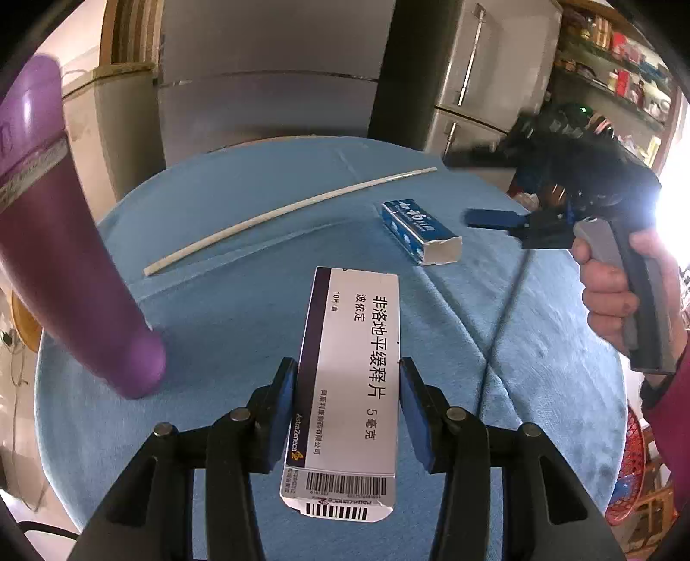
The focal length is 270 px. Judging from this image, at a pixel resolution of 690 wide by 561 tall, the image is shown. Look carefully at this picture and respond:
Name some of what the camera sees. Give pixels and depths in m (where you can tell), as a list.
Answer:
- tall purple bottle [73,259]
- blue-clothed round table [216,328]: 0.201 m
- long thin white stick [280,212]: 0.314 m
- black cable [505,311]
- red basket [630,466]

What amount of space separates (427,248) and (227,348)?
221mm

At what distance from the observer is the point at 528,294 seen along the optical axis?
0.977 feet

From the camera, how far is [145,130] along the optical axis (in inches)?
24.51

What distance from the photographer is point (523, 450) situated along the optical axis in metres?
0.056

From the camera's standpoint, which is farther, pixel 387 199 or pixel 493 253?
pixel 387 199

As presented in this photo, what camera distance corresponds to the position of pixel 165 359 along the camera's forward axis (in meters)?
0.172

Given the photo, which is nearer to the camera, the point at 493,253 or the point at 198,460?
the point at 198,460

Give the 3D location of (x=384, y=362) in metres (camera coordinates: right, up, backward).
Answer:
(0.018, -0.031, -0.120)

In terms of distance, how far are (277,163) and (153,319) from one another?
35.0cm

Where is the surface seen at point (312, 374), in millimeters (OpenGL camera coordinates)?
(-14, -35, -115)

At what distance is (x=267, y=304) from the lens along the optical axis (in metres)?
0.226

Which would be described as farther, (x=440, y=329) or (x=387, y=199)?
(x=387, y=199)

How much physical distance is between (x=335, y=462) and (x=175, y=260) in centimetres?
25.5

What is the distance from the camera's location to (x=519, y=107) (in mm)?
655

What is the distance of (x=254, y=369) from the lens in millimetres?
185

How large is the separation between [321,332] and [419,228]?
21.5 centimetres

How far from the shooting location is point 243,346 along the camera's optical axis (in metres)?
0.196
